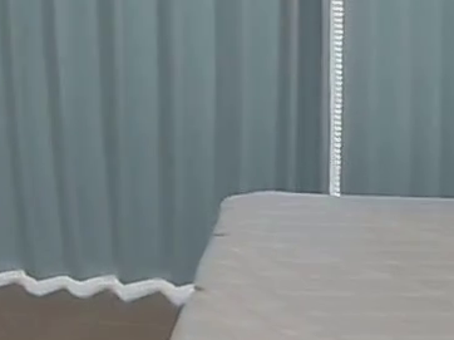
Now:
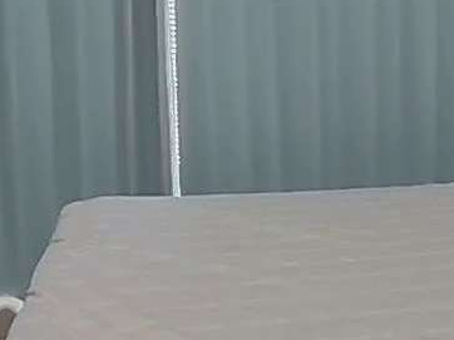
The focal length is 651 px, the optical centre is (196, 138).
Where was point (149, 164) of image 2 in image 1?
[309, 160]
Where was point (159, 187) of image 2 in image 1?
[319, 184]
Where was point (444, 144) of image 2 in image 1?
out of view
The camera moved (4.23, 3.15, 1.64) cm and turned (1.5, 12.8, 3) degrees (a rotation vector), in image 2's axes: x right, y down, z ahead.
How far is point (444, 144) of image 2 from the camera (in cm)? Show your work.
In image 1: out of view, so can't triangulate
Depth ≈ 202.7 cm
